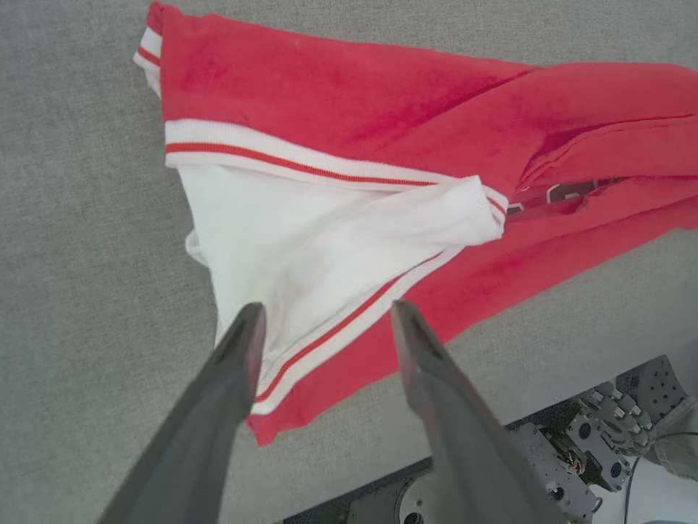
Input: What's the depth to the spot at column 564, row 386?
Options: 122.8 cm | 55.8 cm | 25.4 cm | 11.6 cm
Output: 25.4 cm
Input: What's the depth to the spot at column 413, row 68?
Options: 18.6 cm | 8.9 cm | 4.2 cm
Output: 18.6 cm
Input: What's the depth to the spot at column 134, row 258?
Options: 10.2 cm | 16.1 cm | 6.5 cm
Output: 16.1 cm
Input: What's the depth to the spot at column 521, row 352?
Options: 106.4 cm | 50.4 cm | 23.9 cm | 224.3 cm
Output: 23.9 cm
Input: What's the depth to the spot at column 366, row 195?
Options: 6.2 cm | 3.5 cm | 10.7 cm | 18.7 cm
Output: 18.7 cm
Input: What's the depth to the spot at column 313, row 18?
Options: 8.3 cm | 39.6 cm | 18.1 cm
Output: 18.1 cm
